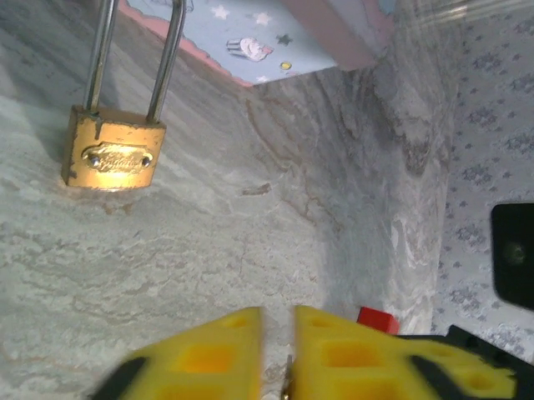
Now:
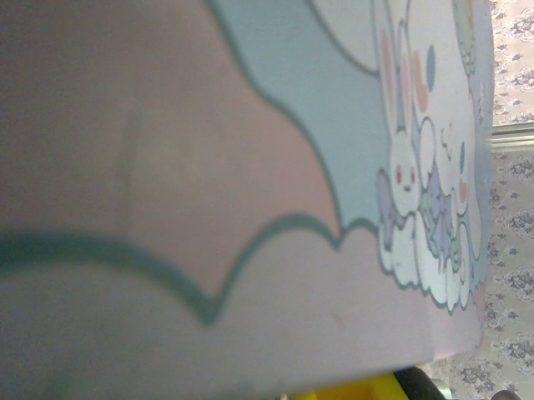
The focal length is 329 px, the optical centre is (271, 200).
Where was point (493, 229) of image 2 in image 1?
[492, 96]
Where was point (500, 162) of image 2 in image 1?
[503, 23]
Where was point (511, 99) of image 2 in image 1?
out of view
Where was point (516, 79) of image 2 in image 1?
out of view
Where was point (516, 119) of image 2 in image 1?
out of view
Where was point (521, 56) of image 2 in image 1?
out of view
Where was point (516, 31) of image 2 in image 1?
out of view
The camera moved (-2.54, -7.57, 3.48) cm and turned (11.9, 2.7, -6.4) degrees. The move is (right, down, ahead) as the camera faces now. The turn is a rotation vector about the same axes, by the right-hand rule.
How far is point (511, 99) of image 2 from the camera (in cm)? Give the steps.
Match in image 1: out of view, so can't triangulate
Depth: about 61.3 cm
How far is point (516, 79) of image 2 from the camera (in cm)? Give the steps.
Match in image 1: out of view, so can't triangulate
Depth: about 57.0 cm
